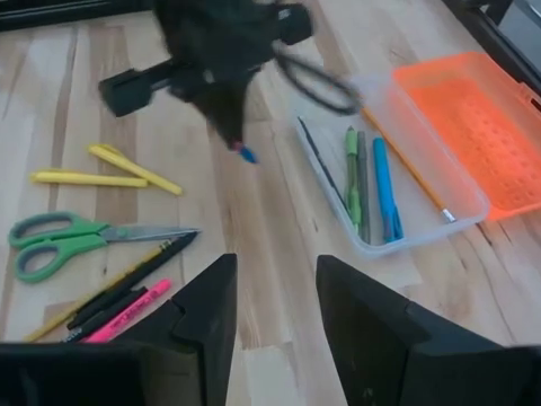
Next, the distance between the spot at pixel (160, 202) and the spot at pixel (498, 277). Answer in centimetres. Just the number. 34.0
distance from camera to the spot at pixel (79, 44)? Answer in centimetres. Just the number. 54.3
Tell me if the spot at pixel (448, 27) is farther away than the spot at pixel (160, 202). Reply YES or NO. YES
Which one is more in the foreground, the spot at pixel (404, 374) or the spot at pixel (498, 277)? spot at pixel (404, 374)
From this vantage point, how far off is the spot at pixel (38, 95)? Answer in centimetres. Just the number. 48.1
What's the 3D distance the spot at pixel (448, 27) to the spot at pixel (79, 44)? Answer in centimetres. Just the number. 55.7
Checking: how far is the spot at pixel (286, 279) from my camera right now? Answer in centimetres. Just the number. 34.8
